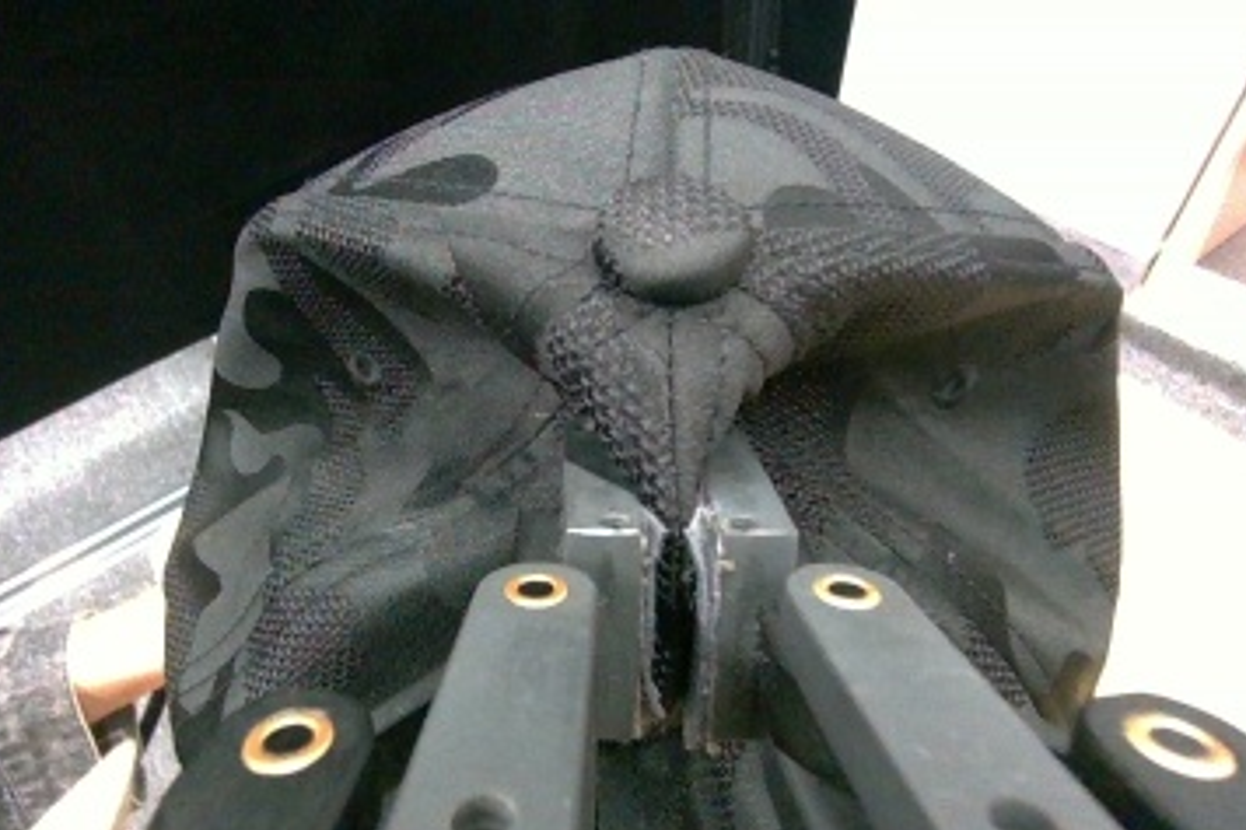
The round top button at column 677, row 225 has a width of two centimetres.
